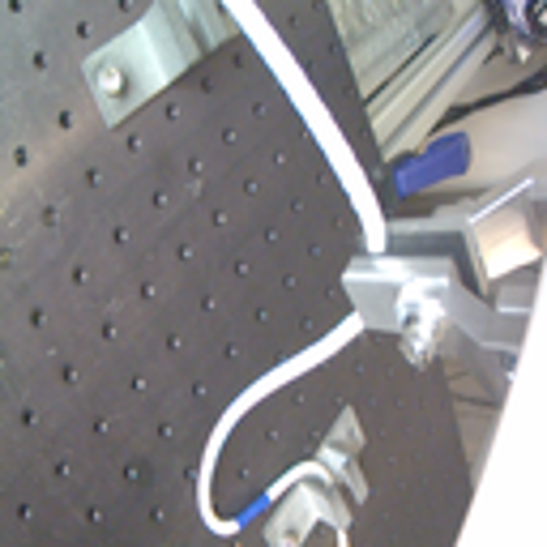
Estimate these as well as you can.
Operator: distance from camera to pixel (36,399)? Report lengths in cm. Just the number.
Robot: 18.5
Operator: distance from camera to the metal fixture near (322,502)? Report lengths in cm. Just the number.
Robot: 27.6
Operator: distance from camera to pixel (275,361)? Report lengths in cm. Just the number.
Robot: 26.5
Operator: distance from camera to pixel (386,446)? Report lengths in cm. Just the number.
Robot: 33.1
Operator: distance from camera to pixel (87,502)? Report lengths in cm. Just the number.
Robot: 19.9
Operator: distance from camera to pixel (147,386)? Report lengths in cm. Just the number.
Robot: 21.8
